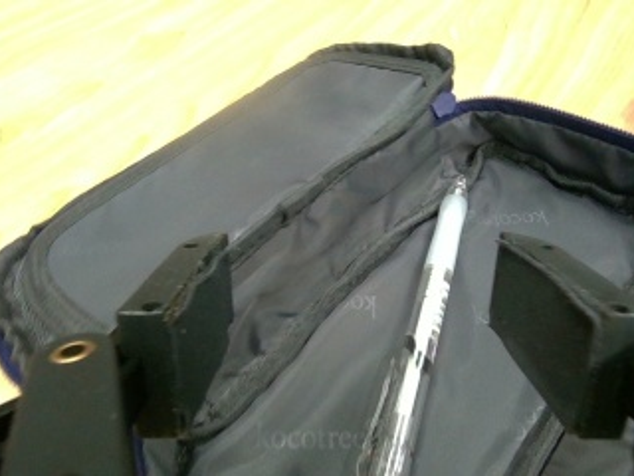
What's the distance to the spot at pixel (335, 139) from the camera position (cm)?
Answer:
18.7
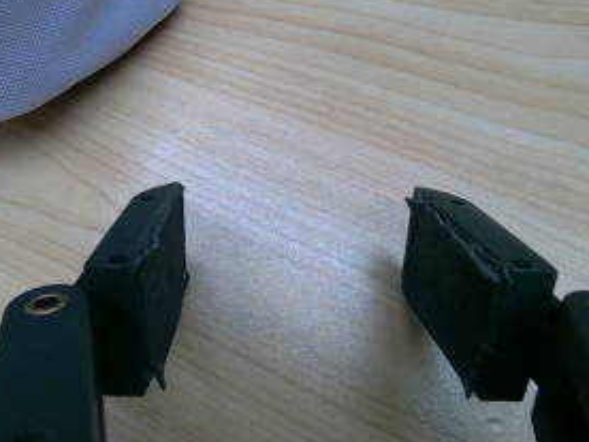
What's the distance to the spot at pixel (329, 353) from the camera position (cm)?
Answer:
10.1
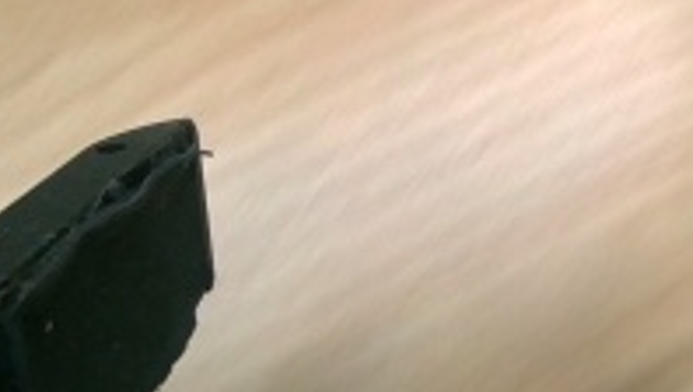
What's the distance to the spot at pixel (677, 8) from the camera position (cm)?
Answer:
15.2
